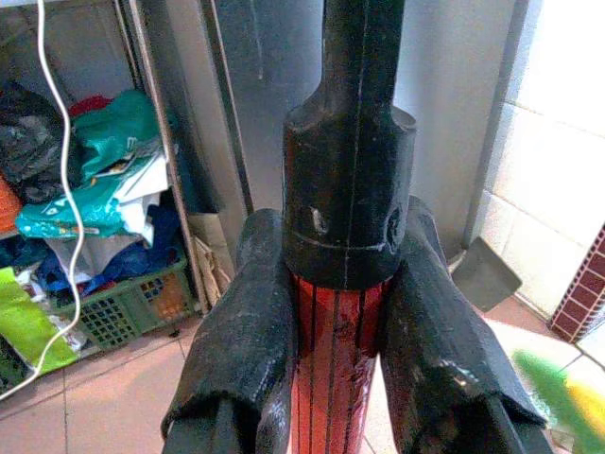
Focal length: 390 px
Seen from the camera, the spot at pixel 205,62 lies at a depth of 54.5 centimetres.
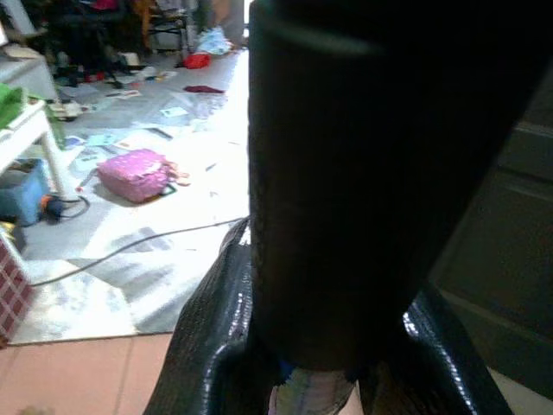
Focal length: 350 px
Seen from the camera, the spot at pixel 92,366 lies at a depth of 86.2 centimetres.
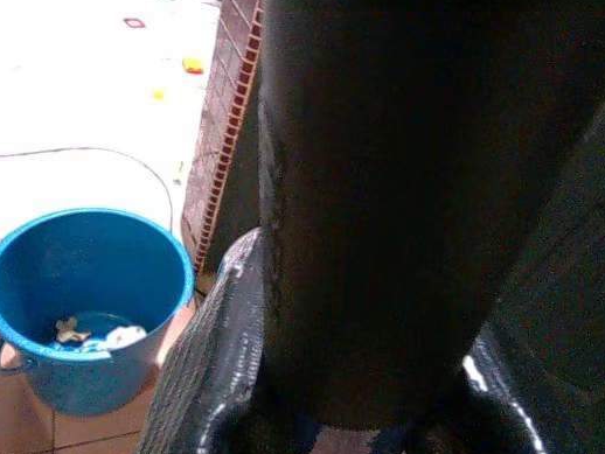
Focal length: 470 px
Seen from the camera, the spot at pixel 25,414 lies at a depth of 77.6 centimetres.
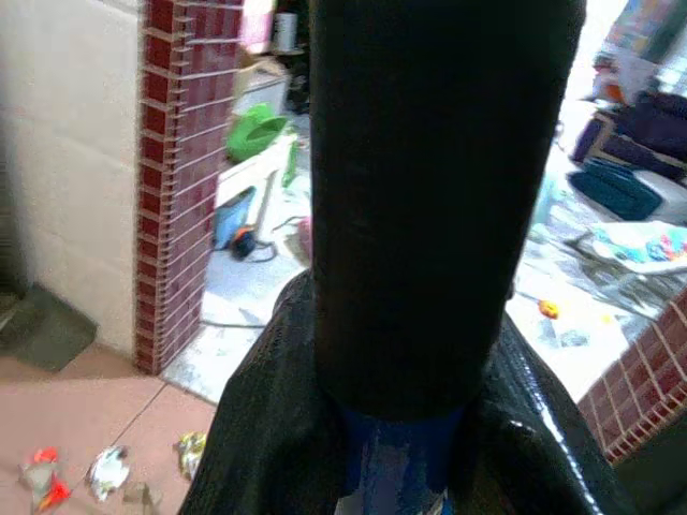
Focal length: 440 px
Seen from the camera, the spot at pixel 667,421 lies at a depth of 66.0 centimetres.
